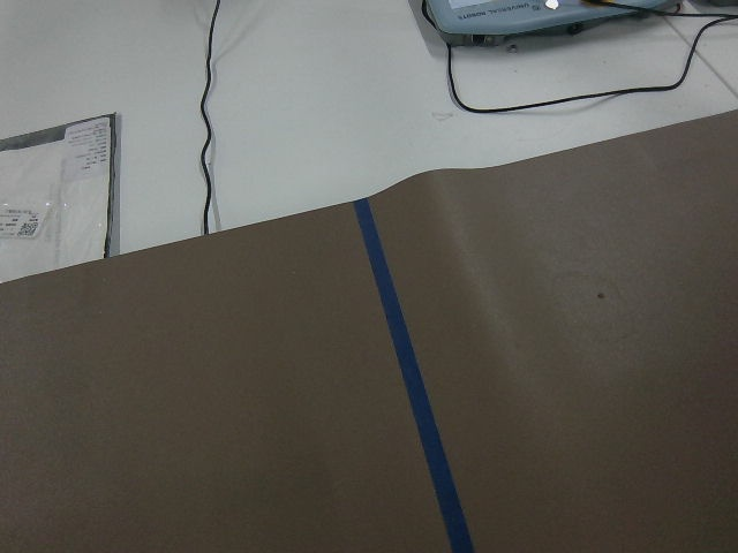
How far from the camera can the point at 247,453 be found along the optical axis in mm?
288

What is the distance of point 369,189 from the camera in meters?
0.519

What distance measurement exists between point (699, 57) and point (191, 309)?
0.586 m

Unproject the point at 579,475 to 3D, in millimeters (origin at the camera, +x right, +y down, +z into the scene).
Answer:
(104, 97, 265)

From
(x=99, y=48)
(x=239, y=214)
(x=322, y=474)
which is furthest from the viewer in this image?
(x=99, y=48)

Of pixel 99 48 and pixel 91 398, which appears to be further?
pixel 99 48

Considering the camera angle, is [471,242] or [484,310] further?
[471,242]

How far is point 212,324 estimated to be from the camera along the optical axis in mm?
333

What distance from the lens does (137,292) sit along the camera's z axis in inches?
13.81

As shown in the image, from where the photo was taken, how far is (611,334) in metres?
0.304

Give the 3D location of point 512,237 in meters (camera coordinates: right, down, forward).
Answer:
(0.092, -0.027, 0.345)

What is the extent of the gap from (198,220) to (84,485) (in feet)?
0.930

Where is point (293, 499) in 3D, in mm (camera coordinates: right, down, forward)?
(-39, 112, 273)

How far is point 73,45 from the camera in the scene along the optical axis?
69.2cm

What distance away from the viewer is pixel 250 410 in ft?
0.986

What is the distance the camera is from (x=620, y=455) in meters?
0.268

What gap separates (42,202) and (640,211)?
1.791ft

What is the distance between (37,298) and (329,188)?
0.268 metres

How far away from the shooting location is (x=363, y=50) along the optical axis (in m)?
0.633

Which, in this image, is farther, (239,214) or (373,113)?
(373,113)

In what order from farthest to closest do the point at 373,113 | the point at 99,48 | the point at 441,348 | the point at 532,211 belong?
the point at 99,48 → the point at 373,113 → the point at 532,211 → the point at 441,348

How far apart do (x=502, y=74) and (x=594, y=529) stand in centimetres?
48.2

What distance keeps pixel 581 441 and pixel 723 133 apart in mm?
254
